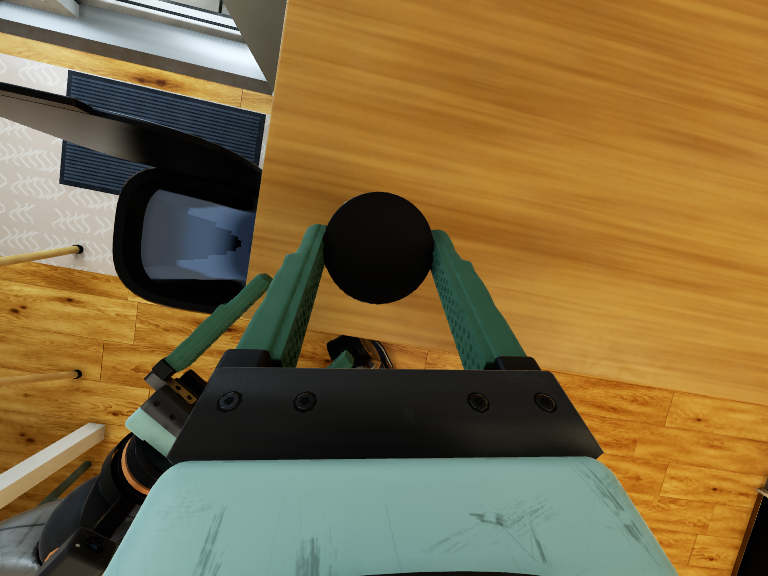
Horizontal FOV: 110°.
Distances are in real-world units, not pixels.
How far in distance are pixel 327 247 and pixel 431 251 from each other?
57 mm

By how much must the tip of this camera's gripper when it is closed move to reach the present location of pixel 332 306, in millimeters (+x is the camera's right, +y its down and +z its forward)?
(-54, 50, 138)

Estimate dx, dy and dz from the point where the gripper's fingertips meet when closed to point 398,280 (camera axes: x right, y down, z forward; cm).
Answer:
(1.2, 2.5, -1.7)

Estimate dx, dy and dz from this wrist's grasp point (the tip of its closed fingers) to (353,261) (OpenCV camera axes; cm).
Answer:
(-1.3, 1.5, -1.9)

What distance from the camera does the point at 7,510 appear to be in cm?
121.5

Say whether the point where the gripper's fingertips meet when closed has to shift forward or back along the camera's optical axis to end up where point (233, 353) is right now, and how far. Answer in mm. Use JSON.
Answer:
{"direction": "back", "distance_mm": 92}

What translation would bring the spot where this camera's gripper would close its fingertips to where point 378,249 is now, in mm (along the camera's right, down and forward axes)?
(1, 9, -19)

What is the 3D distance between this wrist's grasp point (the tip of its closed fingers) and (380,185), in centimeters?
15.2

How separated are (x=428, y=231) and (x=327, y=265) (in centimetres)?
5.8

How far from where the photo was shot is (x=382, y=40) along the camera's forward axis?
0.279 meters

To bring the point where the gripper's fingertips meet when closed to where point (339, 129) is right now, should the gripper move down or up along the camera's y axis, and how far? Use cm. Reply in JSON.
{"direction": "up", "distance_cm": 13.8}

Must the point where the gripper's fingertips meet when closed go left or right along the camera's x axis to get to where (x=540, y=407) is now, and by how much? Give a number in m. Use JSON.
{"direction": "right", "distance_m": 0.037}

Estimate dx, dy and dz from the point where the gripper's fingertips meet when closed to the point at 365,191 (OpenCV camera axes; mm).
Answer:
(-16, -75, 127)

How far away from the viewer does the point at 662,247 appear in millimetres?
321

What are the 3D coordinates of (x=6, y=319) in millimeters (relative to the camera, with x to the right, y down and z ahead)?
(-1587, 132, 1134)

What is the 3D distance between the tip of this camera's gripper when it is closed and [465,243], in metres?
0.171

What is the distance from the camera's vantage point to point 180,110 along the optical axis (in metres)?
1.091

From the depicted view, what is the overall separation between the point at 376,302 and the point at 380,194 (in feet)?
0.191

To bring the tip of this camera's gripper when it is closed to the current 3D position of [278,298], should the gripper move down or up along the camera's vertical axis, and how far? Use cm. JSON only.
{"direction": "down", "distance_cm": 3.3}

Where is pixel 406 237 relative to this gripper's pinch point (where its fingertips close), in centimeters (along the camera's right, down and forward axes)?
(1.6, 0.2, -1.9)
